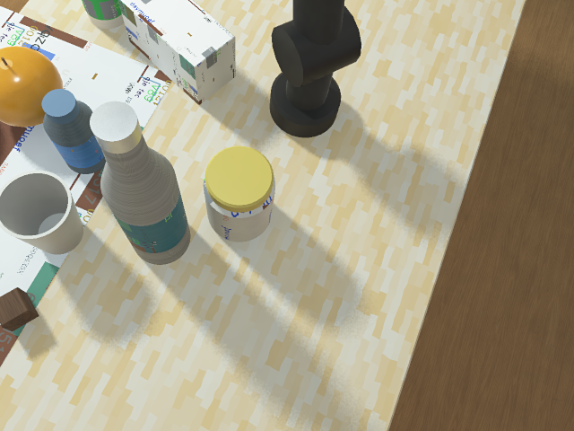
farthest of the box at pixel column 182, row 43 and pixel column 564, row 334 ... pixel column 564, row 334
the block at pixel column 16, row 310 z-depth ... 49.9 cm
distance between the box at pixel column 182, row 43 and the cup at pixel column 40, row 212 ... 22.7 cm
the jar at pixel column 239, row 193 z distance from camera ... 48.6 cm
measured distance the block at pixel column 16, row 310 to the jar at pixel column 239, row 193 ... 23.3 cm
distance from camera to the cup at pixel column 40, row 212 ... 54.5 cm
